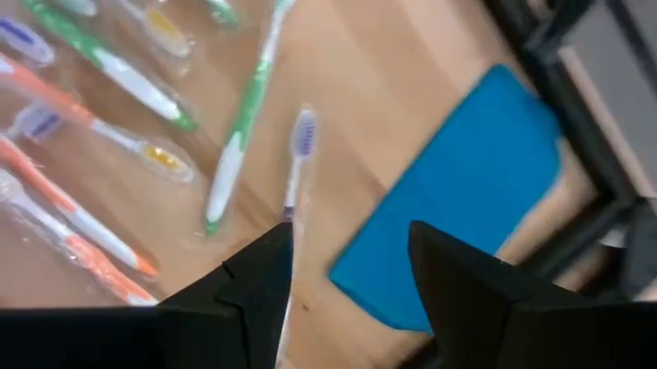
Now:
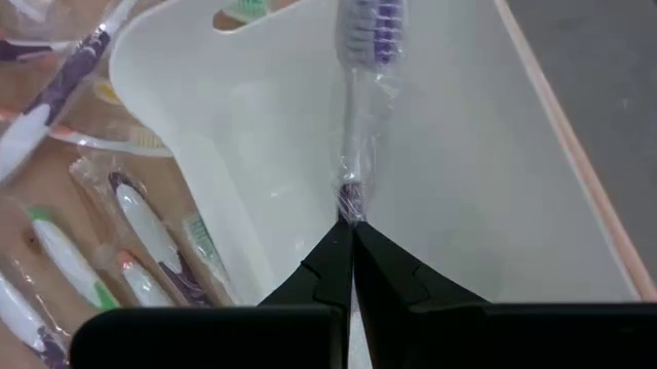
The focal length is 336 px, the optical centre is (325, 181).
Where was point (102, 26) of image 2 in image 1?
out of view
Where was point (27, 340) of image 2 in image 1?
out of view
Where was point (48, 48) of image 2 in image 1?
out of view
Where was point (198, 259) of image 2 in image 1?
out of view
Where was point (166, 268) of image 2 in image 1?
out of view
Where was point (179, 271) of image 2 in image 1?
out of view
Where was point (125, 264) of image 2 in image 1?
out of view
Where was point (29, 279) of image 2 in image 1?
out of view
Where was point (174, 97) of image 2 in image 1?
out of view
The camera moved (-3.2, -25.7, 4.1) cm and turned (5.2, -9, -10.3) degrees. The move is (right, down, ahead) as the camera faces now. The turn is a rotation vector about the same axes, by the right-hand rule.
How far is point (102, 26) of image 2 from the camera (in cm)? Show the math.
Match in image 1: out of view, so can't triangulate
Estimated depth ≈ 17.4 cm
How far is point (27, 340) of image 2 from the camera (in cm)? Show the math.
Match in image 1: out of view, so can't triangulate
Estimated depth ≈ 18.7 cm
